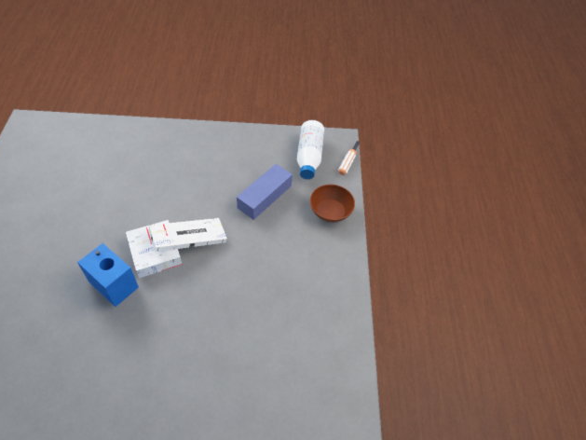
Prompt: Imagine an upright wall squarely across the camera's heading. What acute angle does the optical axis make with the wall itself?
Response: 36 degrees

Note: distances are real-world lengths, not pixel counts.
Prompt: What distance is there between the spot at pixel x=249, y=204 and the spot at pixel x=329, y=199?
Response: 17 centimetres

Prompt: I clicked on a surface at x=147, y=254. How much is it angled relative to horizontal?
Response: 0 degrees

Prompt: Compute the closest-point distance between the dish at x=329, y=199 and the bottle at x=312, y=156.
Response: 3 centimetres

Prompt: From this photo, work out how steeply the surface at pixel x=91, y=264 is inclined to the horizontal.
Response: 0 degrees

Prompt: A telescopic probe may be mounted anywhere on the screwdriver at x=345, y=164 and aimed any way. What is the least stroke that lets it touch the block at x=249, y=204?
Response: 10 centimetres

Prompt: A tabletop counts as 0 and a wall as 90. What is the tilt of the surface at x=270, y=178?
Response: 0 degrees

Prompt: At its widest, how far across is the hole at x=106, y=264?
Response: 2 centimetres

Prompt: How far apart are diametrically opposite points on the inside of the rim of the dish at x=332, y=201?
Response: 8 centimetres

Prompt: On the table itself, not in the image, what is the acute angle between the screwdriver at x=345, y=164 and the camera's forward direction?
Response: 20 degrees

